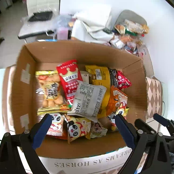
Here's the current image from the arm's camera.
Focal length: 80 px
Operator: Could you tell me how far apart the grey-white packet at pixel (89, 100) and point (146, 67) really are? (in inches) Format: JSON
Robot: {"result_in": 32.6}
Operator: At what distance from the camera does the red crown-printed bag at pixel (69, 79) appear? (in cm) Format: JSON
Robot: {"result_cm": 21.1}
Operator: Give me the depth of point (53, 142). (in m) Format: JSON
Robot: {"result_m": 0.169}
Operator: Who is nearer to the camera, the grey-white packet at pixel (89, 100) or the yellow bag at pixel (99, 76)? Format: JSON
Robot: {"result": "grey-white packet"}
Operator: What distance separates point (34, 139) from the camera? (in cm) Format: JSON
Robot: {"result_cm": 5.6}
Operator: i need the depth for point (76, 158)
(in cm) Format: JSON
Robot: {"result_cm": 11.8}
